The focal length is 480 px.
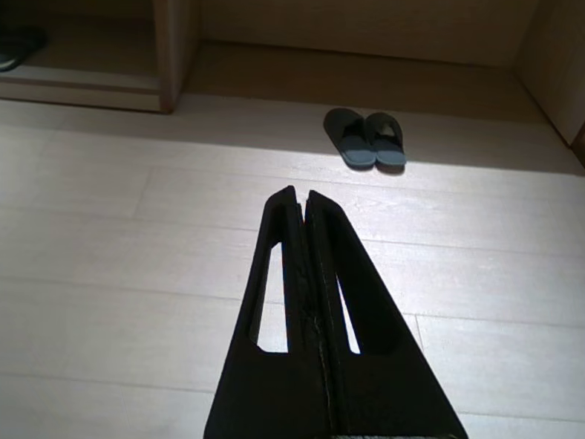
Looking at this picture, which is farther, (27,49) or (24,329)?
(27,49)

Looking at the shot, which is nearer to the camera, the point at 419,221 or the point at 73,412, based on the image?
the point at 73,412

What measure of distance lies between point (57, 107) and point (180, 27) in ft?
1.380

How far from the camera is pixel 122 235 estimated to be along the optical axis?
100.6 cm

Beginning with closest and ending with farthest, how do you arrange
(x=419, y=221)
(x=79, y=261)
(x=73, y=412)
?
(x=73, y=412) → (x=79, y=261) → (x=419, y=221)

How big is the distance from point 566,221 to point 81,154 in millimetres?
1223

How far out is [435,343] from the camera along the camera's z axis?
895 mm

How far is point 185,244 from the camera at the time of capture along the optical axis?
1.009 m

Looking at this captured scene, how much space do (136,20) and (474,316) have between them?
1.446 m

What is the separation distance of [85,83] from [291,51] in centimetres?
76.6

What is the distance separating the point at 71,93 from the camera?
132.8 centimetres

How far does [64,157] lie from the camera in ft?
3.862

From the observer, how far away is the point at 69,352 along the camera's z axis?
2.599ft

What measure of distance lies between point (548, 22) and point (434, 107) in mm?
477

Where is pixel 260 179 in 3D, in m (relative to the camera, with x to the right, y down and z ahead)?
(-0.081, -0.101, 1.200)

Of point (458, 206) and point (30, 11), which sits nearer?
point (458, 206)

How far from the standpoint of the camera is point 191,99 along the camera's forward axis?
144.1 cm

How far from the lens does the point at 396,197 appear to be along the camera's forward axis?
3.948ft

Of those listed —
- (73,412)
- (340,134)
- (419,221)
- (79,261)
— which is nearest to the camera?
(73,412)

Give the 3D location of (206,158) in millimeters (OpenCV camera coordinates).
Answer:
(-227, -159, 1237)

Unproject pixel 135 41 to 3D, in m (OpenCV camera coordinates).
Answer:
(-0.514, -0.583, 1.533)

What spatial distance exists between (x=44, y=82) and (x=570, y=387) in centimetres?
143.8

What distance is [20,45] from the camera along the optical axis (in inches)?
54.07
